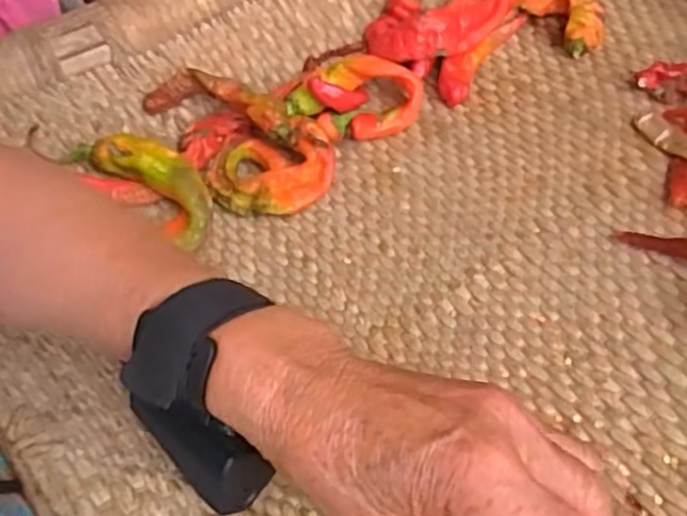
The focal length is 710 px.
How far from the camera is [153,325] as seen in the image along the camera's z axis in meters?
0.266

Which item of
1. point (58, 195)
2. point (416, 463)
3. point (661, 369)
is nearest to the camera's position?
point (416, 463)

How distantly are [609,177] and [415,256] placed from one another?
12.8 centimetres

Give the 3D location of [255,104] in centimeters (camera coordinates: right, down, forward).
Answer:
(-5.4, -9.7, 45.6)

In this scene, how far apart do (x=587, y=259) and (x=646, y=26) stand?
24.3cm

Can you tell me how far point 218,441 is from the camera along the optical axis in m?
0.291

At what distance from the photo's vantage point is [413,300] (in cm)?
39.0

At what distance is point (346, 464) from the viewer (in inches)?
9.31

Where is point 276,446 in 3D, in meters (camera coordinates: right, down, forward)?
(-0.023, 0.064, 0.248)

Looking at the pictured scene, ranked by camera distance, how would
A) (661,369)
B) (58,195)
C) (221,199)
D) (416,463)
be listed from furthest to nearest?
(221,199) > (661,369) > (58,195) > (416,463)

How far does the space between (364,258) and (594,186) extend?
0.474 ft

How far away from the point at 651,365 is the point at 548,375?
4.9 cm

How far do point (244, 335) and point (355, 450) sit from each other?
0.060m

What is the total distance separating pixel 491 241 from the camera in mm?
405

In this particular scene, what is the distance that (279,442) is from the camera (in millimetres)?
247

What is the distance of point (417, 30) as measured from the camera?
0.483 meters

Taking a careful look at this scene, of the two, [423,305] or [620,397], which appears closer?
[620,397]

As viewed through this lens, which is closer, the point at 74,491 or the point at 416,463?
the point at 416,463

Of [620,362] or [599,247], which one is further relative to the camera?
[599,247]

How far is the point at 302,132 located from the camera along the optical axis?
460mm

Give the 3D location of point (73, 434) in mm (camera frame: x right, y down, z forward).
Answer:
(-124, 81, 344)

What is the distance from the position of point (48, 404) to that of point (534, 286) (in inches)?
9.88

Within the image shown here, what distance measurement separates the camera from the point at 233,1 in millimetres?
510
